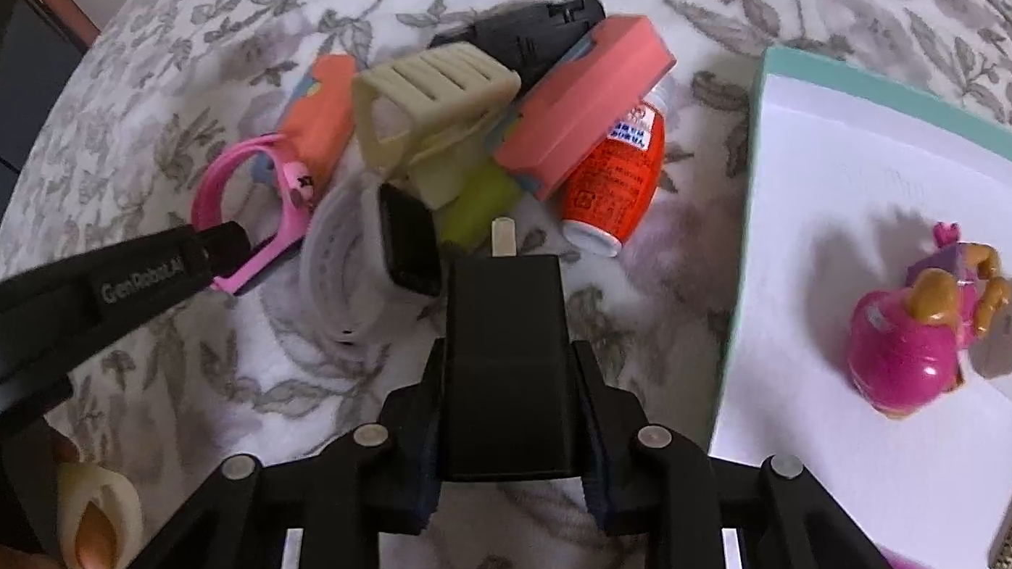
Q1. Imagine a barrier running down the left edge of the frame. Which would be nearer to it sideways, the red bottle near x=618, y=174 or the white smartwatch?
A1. The white smartwatch

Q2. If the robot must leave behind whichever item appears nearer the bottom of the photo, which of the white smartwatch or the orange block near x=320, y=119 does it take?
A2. The orange block

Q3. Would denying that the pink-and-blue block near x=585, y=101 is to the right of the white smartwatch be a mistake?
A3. Yes

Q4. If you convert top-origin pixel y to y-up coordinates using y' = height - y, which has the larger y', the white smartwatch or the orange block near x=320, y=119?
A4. The orange block

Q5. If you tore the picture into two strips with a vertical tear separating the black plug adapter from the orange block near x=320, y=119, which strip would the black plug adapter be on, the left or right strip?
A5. Right

